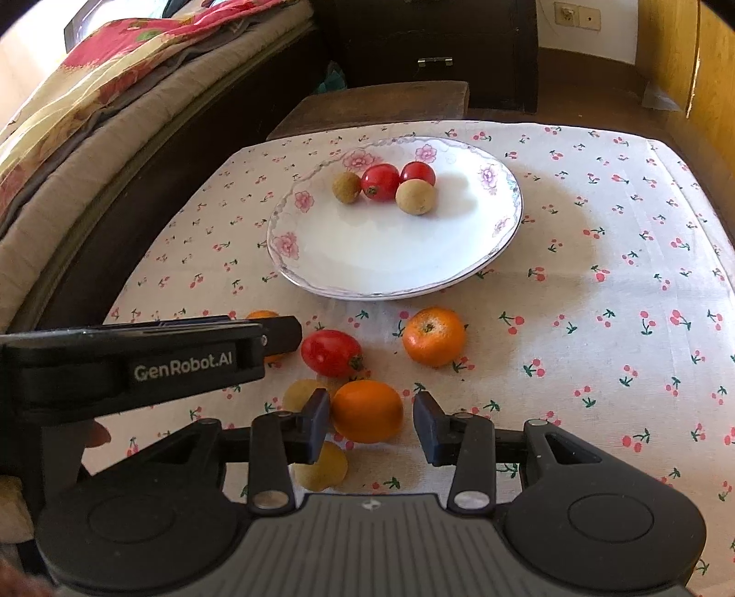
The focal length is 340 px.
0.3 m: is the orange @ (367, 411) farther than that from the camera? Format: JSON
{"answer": false}
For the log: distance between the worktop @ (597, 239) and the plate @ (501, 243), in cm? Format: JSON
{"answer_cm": 9.8}
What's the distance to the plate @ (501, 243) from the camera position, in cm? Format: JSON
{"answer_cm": 18.5}
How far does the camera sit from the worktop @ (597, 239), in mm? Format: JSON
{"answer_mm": 210}
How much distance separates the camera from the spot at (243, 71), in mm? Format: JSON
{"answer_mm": 495}
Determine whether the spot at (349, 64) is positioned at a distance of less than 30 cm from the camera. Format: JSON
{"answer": false}
